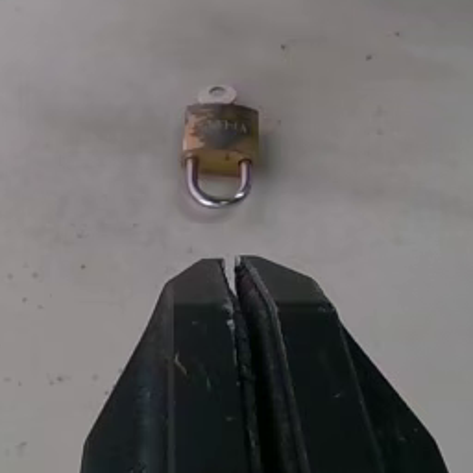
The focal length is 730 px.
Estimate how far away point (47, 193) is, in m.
0.217
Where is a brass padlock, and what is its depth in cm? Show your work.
Position in the image: (222, 130)
Edges: (184, 143), (258, 150)
Size in the image = √((258 − 184)² + (150 − 143)²) = 74 px
Physical size ≈ 2.2 cm
Distance from the camera = focal length × physical size / size in the image = 730 × 2.2 / 74 = 21.7 cm
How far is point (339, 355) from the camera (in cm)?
7.2
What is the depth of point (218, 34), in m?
0.270
